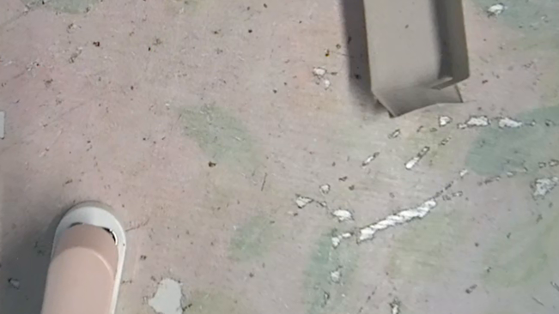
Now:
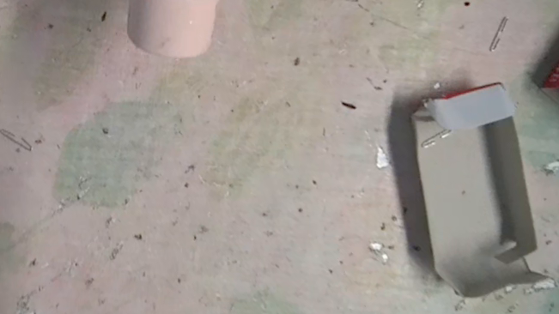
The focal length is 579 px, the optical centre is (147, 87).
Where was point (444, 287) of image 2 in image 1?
[381, 115]
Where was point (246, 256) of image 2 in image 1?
[196, 70]
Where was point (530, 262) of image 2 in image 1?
[462, 90]
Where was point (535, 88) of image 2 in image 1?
out of view
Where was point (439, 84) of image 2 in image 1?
out of view
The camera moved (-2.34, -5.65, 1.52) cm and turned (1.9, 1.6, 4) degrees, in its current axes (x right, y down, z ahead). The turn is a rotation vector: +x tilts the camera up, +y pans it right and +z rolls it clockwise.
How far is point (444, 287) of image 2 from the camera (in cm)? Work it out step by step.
In image 1: (381, 115)
Lens distortion: small, but non-square pixels can throw off triangulation
Depth by eye: about 21.1 cm
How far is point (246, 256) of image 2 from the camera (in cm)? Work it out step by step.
In image 1: (196, 70)
Lens distortion: small, but non-square pixels can throw off triangulation
Depth by eye: about 20.8 cm
